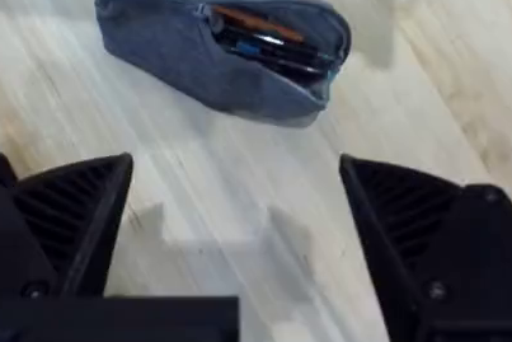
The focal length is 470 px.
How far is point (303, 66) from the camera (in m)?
0.43
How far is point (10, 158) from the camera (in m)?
0.43
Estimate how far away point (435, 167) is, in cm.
48.4
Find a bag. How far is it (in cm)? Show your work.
Pixel: (200, 62)
Endpoints: (97, 22), (339, 70)
Apparent size = √((339 − 97)² + (70 − 22)²) = 247 px
Actual size ≈ 22.8 cm
Depth = focal length × actual size / apparent size = 470 × 22.8 / 247 = 43.4 cm
